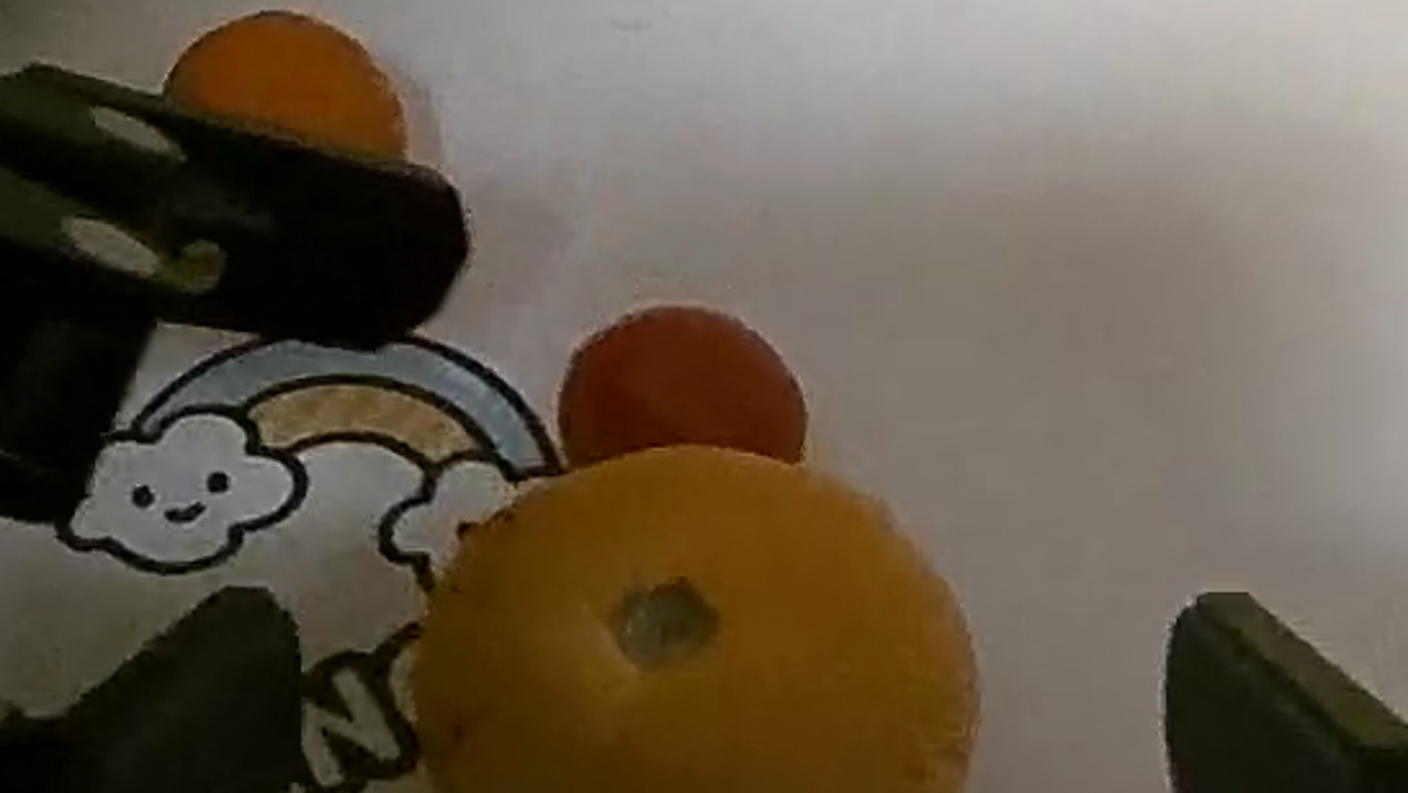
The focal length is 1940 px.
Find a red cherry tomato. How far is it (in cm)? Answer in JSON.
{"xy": [683, 384], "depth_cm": 19.1}
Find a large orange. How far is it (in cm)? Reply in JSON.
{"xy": [704, 714], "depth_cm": 14.6}
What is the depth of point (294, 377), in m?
0.208
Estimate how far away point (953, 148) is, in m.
0.250
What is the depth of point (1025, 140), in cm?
25.3
